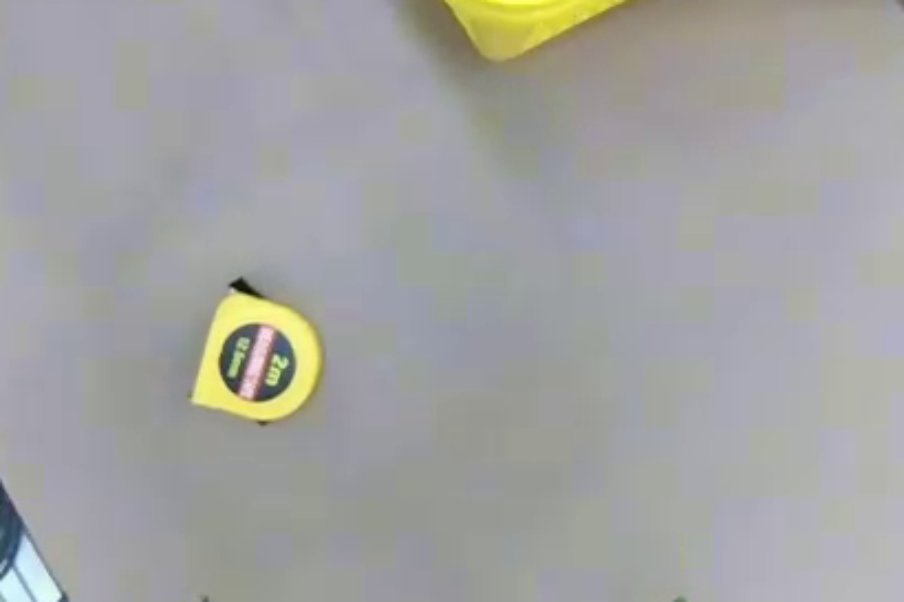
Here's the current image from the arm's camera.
[request] Want the tape measure farther from the image centre? Push it from which side, left or right?
A. left
B. right
[reply] B.
[request] Say someone nudges the tape measure straight away from the middle of the picture. Would it slide right or left?
A. left
B. right
[reply] A.
